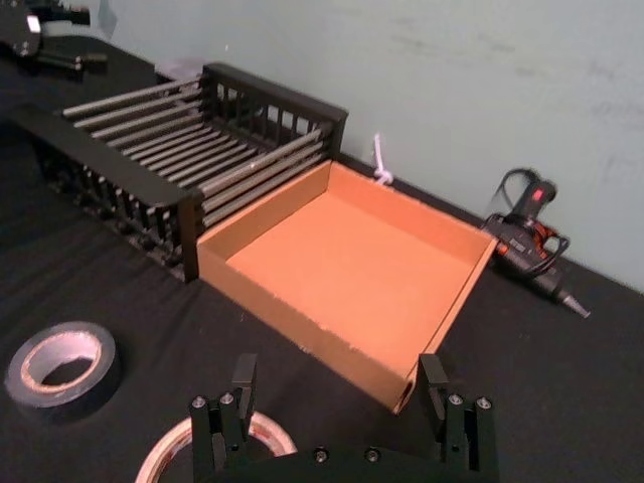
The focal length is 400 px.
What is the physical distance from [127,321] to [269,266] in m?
0.12

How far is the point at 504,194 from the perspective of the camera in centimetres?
45.1

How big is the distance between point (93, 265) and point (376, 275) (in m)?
0.25

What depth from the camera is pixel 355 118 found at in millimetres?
528

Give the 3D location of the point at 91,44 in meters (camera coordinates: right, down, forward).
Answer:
(-0.461, -0.401, 0.775)

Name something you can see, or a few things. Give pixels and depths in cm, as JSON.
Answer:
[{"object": "white tape", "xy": [166, 453], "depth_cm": 22.6}, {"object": "silver tape", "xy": [59, 401], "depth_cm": 22.2}]

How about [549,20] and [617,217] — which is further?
[617,217]

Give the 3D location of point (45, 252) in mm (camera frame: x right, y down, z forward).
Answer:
(-242, 4, 340)

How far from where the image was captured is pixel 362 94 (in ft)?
1.66

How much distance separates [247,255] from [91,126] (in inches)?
8.72

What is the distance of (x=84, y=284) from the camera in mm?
320

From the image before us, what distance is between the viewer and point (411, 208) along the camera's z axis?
41.5cm

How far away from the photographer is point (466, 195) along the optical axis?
48.3 centimetres

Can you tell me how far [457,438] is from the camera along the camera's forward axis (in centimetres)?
14.3

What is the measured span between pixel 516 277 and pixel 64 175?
45.6 centimetres

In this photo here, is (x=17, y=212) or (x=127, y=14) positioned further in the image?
(x=127, y=14)

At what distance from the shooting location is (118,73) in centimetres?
67.8

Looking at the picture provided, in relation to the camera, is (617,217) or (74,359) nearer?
(74,359)
